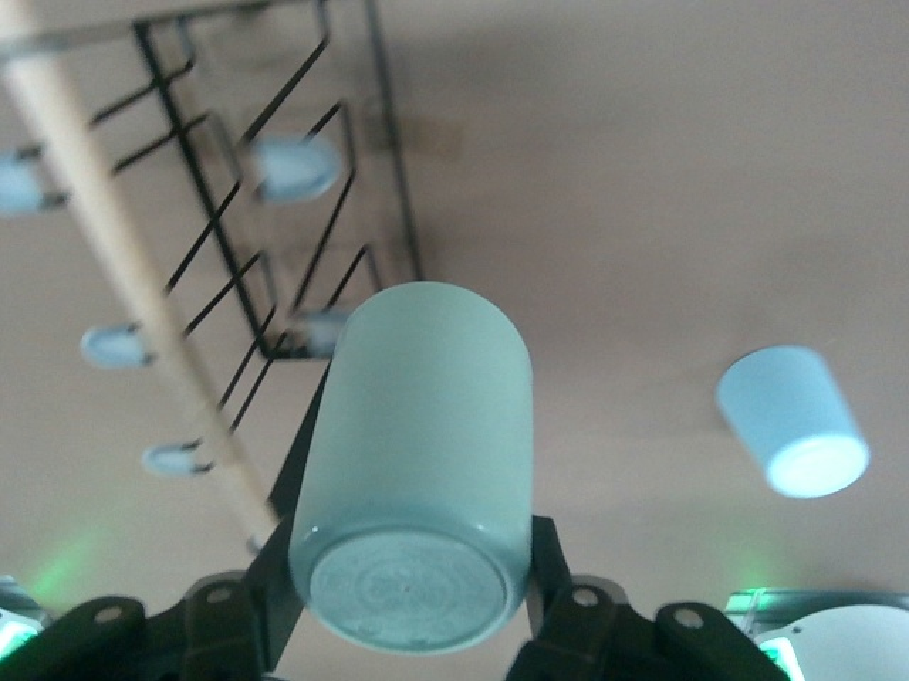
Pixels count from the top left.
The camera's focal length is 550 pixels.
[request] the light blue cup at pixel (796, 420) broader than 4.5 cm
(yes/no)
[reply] Yes
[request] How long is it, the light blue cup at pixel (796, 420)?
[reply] 10.2 cm
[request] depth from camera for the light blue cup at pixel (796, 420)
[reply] 34.2 cm
